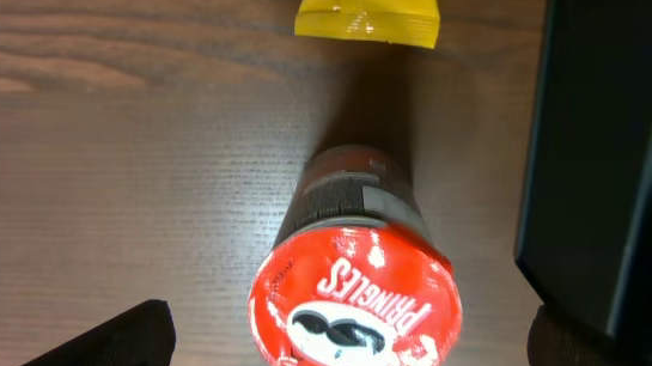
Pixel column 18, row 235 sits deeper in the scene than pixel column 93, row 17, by 4.5 centimeters.
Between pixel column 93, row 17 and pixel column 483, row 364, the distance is 30.7 centimeters.
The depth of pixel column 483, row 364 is 25.4 centimeters.
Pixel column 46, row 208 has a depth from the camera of 23.7 centimeters.
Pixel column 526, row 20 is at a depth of 18.5 centimeters.
